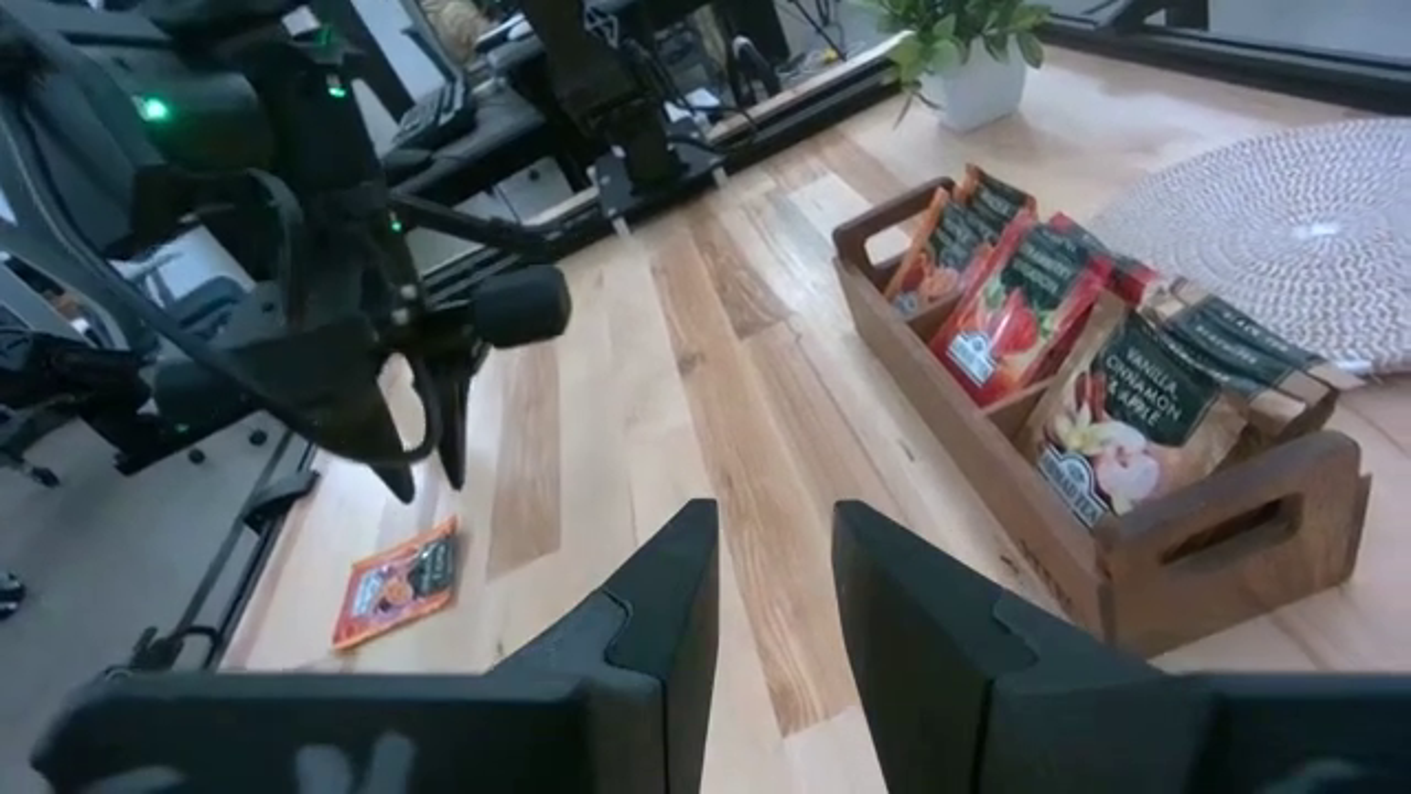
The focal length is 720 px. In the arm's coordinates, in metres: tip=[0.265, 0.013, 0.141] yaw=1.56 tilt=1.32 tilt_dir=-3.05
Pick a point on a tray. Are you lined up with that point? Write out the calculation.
Tray: at (1242, 543)
Going straight down, the gripper lands: below the picture
Gap right in the picture: about 0.106 m
Gap up in the picture: about 0.063 m
Picture right, in the arm's axes = (cos(yaw), sin(yaw)) = (cos(1.56), sin(1.56)) = (0.011, 1.000)
Picture up, in the arm's axes = (-sin(yaw), cos(yaw)) = (-1.000, 0.011)
Move = gap right * picture right + gap up * picture up = 0.106 * (0.011, 1.000) + 0.063 * (-1.000, 0.011) = (-0.062, 0.107) m
Goal = tip + move = (0.265, 0.013) + (-0.062, 0.107) = (0.203, 0.120) m
Distance to move = sqrt((-0.062)^2 + 0.107^2) = 0.124 m
Lined up (within 0.02 m)? 0.124 >= 0.02, so no
